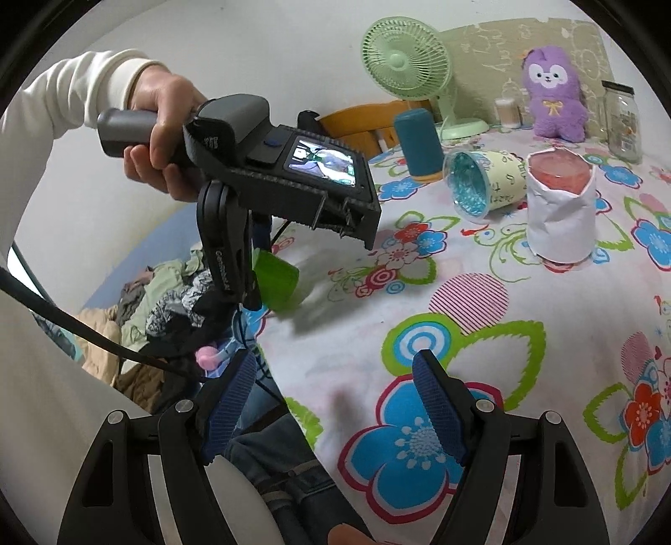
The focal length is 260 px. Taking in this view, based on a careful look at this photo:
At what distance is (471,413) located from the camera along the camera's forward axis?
68 mm

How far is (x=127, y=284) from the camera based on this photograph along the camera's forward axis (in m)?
1.082

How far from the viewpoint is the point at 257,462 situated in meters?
0.261

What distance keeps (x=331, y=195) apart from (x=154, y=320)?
3.601 ft

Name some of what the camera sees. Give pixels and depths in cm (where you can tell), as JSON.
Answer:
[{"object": "purple plush toy", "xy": [554, 94]}, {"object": "teal cylinder", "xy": [420, 145], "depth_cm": 30.7}, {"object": "glass jar", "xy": [623, 122]}, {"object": "paper-wrapped pink cup", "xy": [560, 206]}, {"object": "green fan", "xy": [405, 63]}]

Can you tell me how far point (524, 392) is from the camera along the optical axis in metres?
0.103

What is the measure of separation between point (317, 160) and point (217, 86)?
1350mm

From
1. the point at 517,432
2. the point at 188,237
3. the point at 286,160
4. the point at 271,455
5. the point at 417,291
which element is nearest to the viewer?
the point at 517,432

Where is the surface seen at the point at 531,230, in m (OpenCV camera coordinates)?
(0.159, -0.045, 0.160)

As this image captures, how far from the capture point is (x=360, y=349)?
0.588 feet

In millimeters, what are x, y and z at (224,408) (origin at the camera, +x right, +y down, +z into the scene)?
(-38, 43, 77)

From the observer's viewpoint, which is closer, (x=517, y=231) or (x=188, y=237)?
(x=517, y=231)

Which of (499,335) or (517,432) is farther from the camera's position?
(499,335)

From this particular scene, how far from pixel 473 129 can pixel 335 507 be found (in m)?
0.720

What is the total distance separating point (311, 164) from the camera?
13.8 cm

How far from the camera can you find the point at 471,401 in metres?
0.073

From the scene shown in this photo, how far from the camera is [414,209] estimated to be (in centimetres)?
29.7

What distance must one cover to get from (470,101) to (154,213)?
143.5 cm
